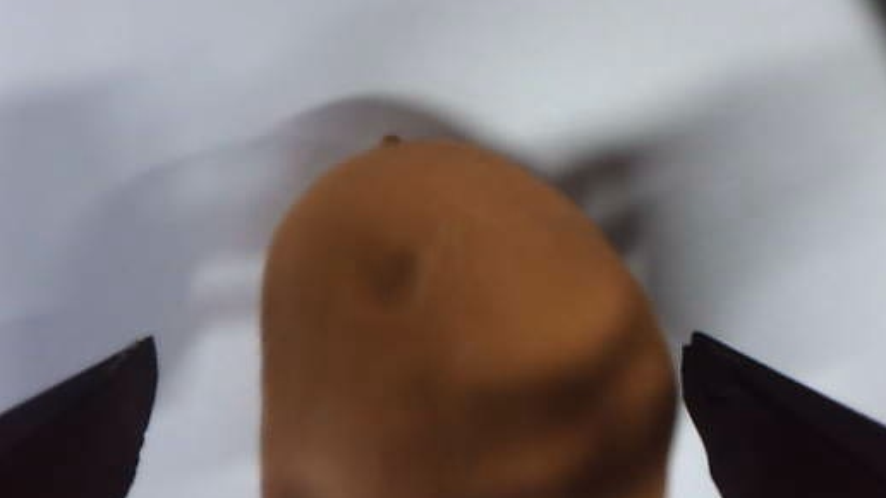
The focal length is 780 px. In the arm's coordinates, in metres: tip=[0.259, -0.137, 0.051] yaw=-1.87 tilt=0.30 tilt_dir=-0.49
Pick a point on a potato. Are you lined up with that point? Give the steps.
Potato: at (462, 394)
Spot straight below the gripper: (422, 362)
Error right in the picture ≈ 0.004 m
Error up in the picture ≈ 0.003 m
Picture right, in the arm's axes = (cos(yaw), sin(yaw)) = (cos(-1.87), sin(-1.87)) = (-0.295, -0.956)
Picture up, in the arm's axes = (-sin(yaw), cos(yaw)) = (0.956, -0.295)
Move = error right · picture right + error up · picture up = 0.004 · (-0.295, -0.956) + 0.003 · (0.956, -0.295) = (0.002, -0.005) m
Goal = tip + move = (0.259, -0.137) + (0.002, -0.005) = (0.261, -0.142) m
Distance to move = √(0.002² + (-0.005)²) = 0.005 m
Lined up (within 0.02 m)? 0.005 < 0.02, so yes
